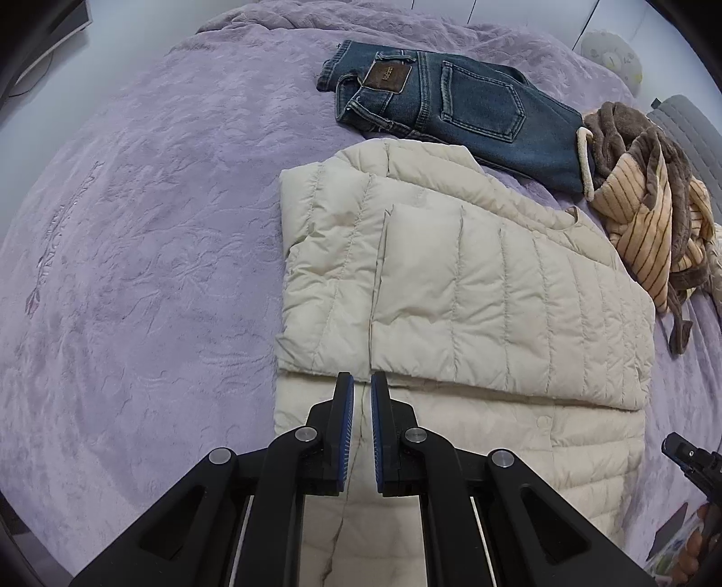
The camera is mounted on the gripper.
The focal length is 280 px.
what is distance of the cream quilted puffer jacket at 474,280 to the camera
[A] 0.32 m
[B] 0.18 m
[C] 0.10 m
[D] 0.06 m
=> [B] 0.18 m
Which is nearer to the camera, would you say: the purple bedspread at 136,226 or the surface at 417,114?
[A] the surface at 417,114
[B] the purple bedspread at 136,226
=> [B] the purple bedspread at 136,226
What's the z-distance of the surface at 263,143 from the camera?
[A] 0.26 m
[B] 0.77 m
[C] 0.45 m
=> [A] 0.26 m
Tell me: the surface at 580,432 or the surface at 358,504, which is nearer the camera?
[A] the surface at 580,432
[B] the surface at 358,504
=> [B] the surface at 358,504
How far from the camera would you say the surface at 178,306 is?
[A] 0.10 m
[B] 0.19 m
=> [B] 0.19 m
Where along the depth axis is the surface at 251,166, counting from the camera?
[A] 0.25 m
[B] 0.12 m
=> [A] 0.25 m
